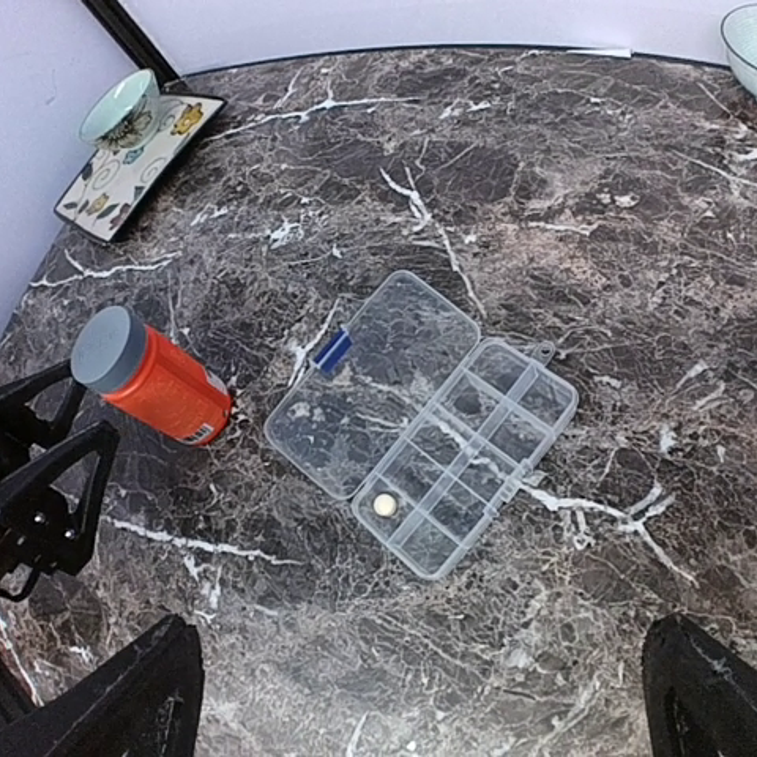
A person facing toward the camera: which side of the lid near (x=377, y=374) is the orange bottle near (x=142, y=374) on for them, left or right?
right

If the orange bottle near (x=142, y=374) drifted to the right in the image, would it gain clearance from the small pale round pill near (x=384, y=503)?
no

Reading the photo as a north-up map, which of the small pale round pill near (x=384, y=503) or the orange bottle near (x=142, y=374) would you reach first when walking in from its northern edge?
the orange bottle

